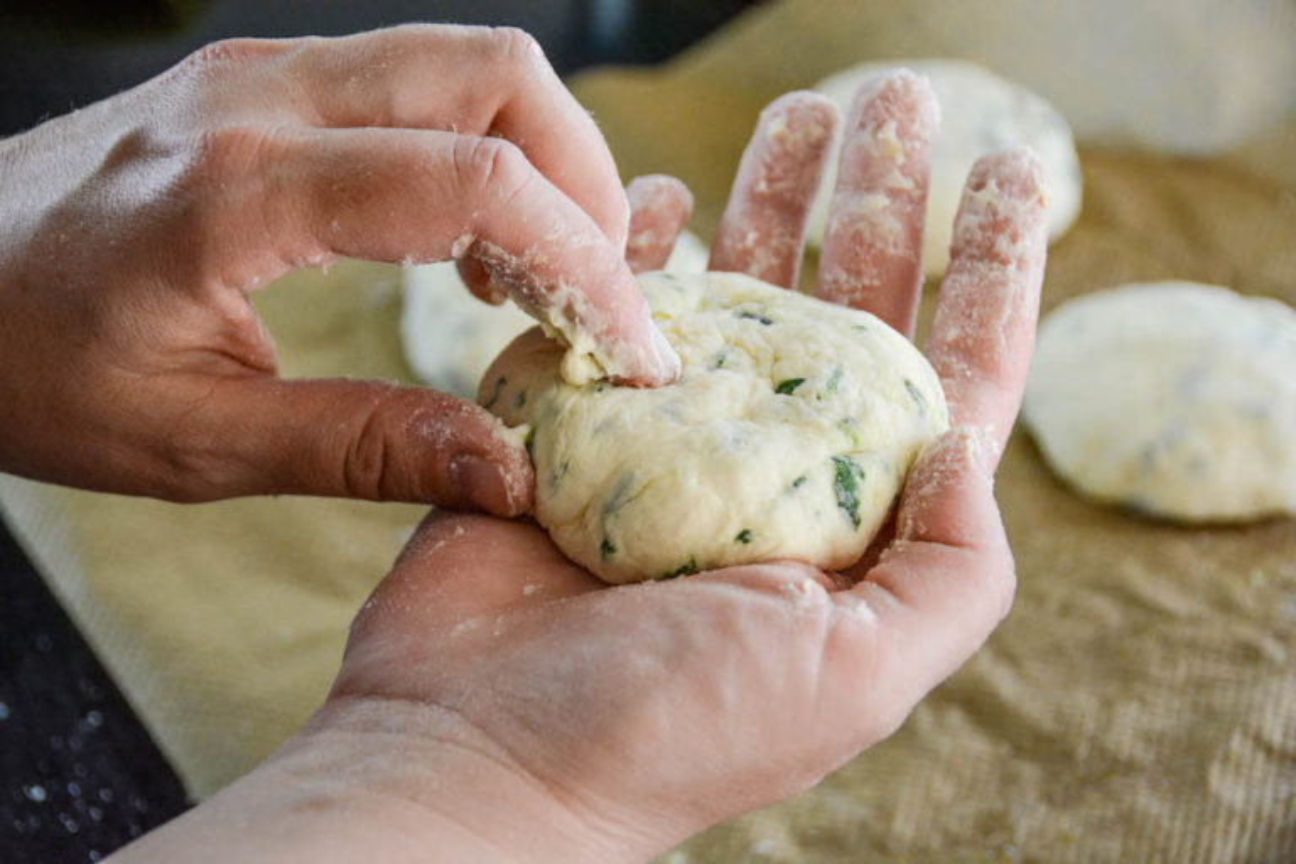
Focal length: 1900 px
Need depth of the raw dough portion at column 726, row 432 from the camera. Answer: 35 cm
